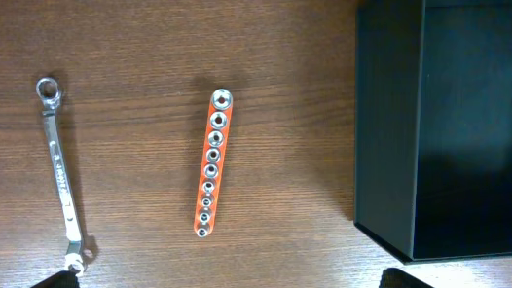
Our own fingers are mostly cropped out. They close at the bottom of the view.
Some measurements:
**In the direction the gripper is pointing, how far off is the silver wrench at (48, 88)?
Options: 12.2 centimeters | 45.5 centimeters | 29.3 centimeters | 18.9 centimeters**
18.9 centimeters

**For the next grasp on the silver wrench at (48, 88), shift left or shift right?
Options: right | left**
left

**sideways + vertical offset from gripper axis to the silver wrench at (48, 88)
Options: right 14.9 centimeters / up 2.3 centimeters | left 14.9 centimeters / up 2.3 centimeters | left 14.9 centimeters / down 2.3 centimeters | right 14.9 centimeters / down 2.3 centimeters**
left 14.9 centimeters / up 2.3 centimeters

